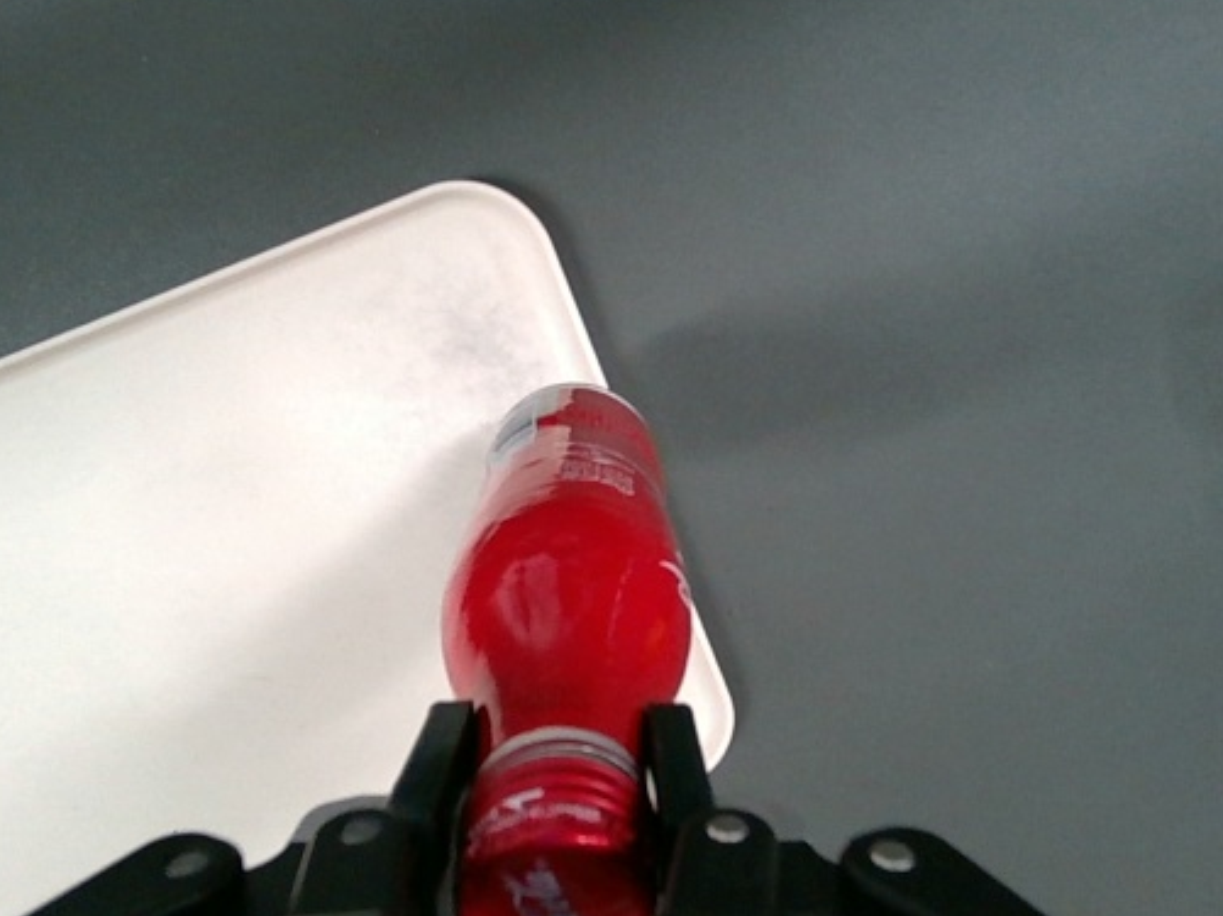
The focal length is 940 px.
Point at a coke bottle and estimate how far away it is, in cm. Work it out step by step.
Pixel: (567, 597)
Edges: (452, 686), (677, 686)
Size in the image = 677 − 452 = 225 px
Physical size ≈ 4.0 cm
Distance from the camera = focal length × physical size ÷ size in the image = 940 × 4.0 ÷ 225 = 16.7 cm
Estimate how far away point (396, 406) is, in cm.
36.0
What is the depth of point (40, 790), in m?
0.386
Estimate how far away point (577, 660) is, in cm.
15.5
